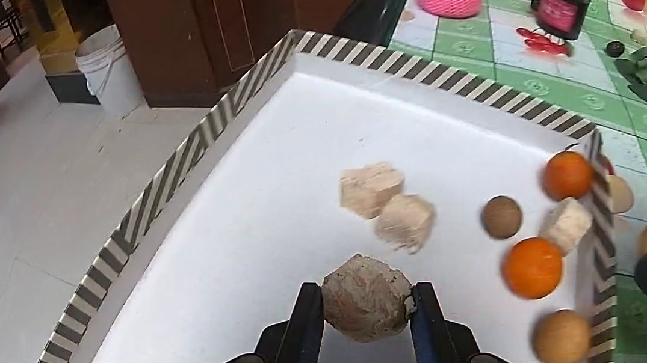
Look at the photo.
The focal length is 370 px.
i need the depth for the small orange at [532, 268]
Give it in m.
0.161 meters
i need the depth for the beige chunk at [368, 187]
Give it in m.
0.183 meters
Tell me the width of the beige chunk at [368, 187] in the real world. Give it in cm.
3.1 centimeters
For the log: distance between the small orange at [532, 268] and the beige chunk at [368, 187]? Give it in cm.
9.0 centimeters
